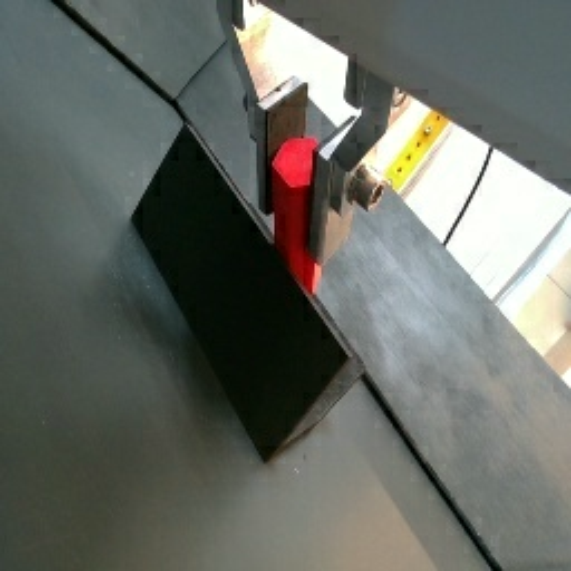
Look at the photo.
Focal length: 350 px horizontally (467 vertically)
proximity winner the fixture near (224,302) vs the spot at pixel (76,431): The spot at pixel (76,431).
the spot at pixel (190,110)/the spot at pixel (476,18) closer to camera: The spot at pixel (476,18).
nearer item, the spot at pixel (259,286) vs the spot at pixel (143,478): The spot at pixel (143,478).
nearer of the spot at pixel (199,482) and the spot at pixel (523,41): The spot at pixel (523,41).
